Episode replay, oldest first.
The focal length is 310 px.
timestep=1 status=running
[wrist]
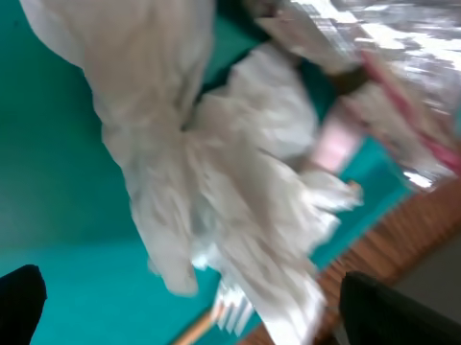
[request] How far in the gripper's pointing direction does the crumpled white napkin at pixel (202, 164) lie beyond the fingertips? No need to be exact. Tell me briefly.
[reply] 25 mm along the approach axis.
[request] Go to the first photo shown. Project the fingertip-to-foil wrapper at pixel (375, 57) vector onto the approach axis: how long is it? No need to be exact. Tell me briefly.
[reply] 27 mm ahead.
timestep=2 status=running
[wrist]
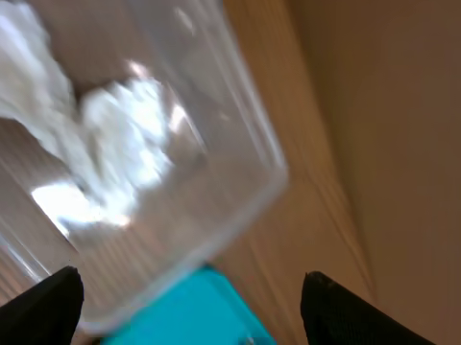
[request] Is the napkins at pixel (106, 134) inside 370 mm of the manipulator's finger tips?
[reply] Yes.
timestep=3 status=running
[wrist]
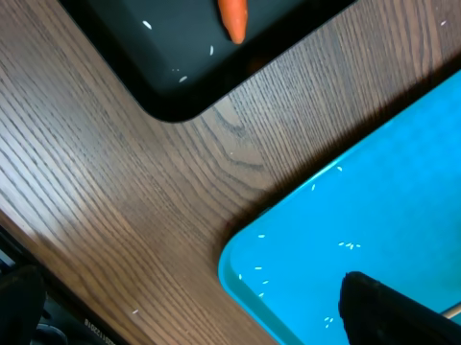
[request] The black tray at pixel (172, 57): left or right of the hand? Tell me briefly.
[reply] Hmm, left.
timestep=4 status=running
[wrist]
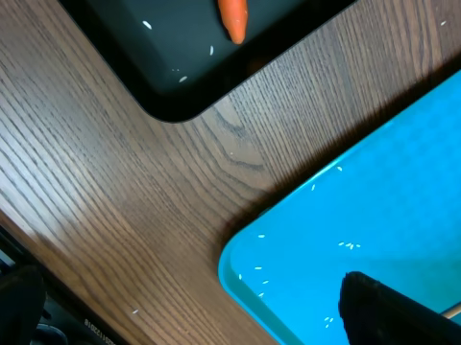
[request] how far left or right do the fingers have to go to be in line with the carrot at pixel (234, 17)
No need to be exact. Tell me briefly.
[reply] My estimate is 26 mm right.
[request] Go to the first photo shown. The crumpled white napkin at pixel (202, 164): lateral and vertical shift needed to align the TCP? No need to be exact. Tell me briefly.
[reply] The offset is 4 mm right and 28 mm up.
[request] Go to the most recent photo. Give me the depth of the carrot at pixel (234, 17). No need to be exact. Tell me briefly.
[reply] I'd estimate 191 mm.
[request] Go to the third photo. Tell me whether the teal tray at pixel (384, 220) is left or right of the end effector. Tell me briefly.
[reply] The teal tray at pixel (384, 220)? right.
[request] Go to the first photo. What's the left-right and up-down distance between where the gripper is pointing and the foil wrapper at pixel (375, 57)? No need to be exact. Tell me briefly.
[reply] 55 mm right and 63 mm up, then it's aligned.
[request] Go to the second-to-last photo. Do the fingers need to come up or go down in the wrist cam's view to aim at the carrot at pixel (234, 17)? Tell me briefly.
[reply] Camera frame says up.
